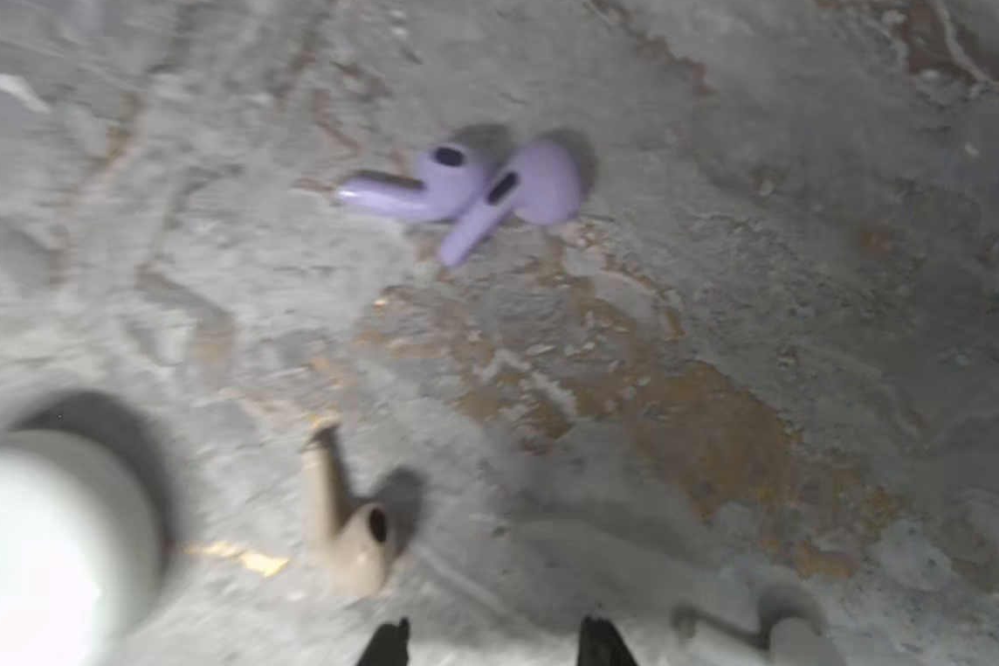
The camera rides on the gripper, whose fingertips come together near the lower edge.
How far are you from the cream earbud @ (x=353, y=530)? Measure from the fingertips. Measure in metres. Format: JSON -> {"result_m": 0.047}
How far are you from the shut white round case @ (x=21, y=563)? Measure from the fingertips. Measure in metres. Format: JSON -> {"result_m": 0.091}
